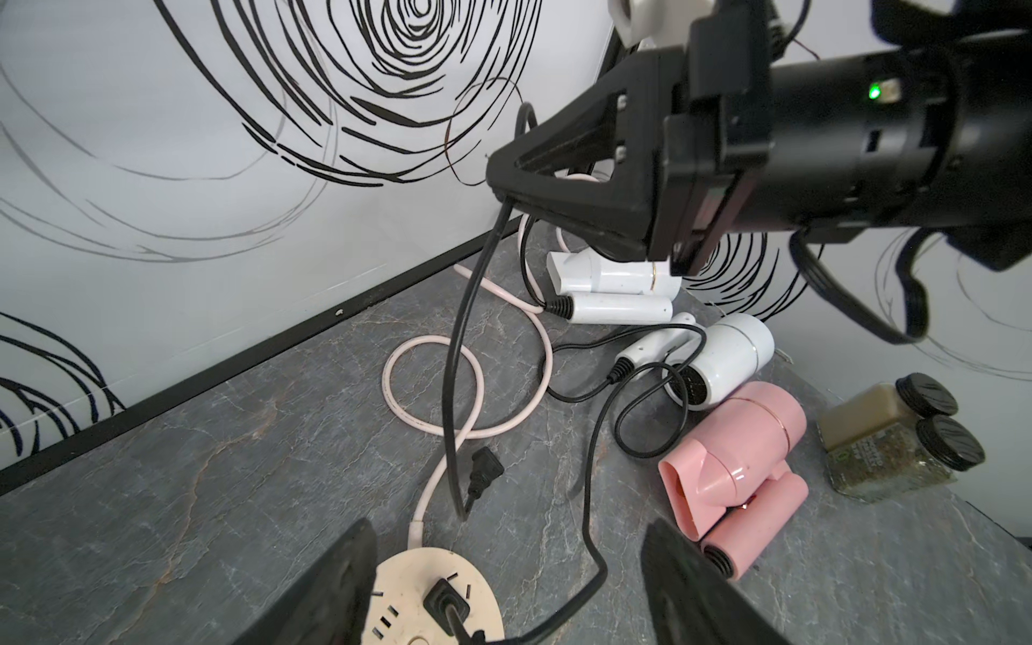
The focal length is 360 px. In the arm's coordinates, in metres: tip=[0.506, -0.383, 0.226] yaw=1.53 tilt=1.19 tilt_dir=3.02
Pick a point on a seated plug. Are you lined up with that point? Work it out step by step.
Seated plug: pixel (443, 600)
Spot straight below the gripper: (458, 605)
Gap right in the image ≈ -0.009 m
Gap up in the image ≈ 0.003 m
Image right, in the arm's axes = (cos(yaw), sin(yaw)) = (cos(1.53), sin(1.53)) = (0.041, 0.999)
Image up, in the arm's axes = (-sin(yaw), cos(yaw)) = (-0.999, 0.041)
Move = gap right × image right + gap up × image up = -0.009 × (0.041, 0.999) + 0.003 × (-0.999, 0.041) = (-0.003, -0.009) m
Target = tip + move = (0.506, -0.383) + (-0.003, -0.009) = (0.503, -0.392) m
Distance to move = √((-0.003)² + (-0.009)²) = 0.009 m
Lined up (within 0.02 m)? 0.009 < 0.02, so yes
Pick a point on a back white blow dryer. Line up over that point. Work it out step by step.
Back white blow dryer: pixel (608, 279)
Spot straight below the gripper: (458, 605)
Gap right in the image ≈ 0.147 m
Gap up in the image ≈ 0.293 m
Image right, in the arm's axes = (cos(yaw), sin(yaw)) = (cos(1.53), sin(1.53)) = (0.041, 0.999)
Image up, in the arm's axes = (-sin(yaw), cos(yaw)) = (-0.999, 0.041)
Move = gap right × image right + gap up × image up = 0.147 × (0.041, 0.999) + 0.293 × (-0.999, 0.041) = (-0.287, 0.159) m
Target = tip + move = (0.506, -0.383) + (-0.287, 0.159) = (0.219, -0.224) m
Distance to move = √((-0.287)² + 0.159²) = 0.328 m
Lined up already (within 0.02 m)? 0.328 ≥ 0.02, so no
